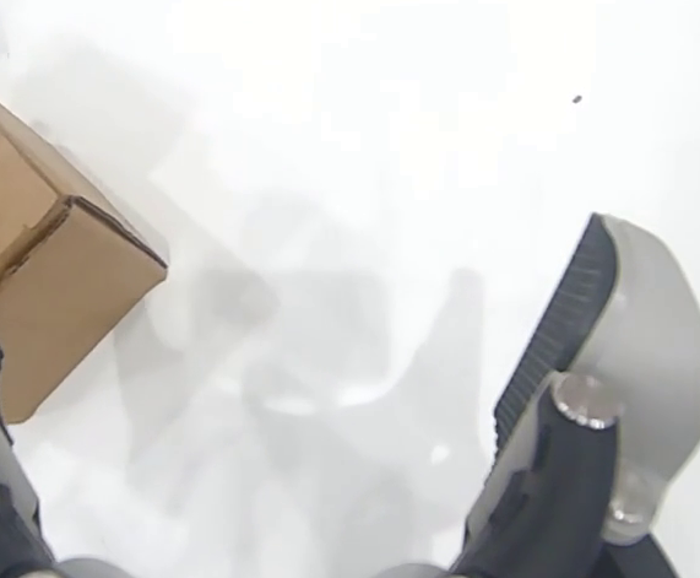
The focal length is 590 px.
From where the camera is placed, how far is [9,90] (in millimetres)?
222

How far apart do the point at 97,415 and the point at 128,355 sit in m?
0.024

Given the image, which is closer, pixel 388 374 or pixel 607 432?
pixel 607 432

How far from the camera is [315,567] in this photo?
198 mm

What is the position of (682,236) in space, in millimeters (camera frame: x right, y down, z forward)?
(112, -19, 218)

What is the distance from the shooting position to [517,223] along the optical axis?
21.7 cm

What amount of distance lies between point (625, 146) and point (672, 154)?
1.5cm

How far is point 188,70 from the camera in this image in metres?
0.225

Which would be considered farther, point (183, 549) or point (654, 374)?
point (183, 549)

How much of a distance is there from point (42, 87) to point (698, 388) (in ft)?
0.789

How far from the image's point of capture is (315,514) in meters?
0.201

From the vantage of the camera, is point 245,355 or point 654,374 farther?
point 245,355

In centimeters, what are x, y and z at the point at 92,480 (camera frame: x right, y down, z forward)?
(-8.7, 6.7, 20.0)

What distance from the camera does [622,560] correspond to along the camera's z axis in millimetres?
88

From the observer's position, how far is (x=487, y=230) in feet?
0.711

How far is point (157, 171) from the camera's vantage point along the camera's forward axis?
218 millimetres

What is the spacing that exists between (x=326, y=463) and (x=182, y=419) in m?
0.051

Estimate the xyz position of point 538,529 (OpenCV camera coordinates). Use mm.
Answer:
(22, 27, 75)

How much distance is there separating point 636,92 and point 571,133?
29 mm

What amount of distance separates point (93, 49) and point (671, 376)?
0.764ft

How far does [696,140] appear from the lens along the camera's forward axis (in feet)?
0.731
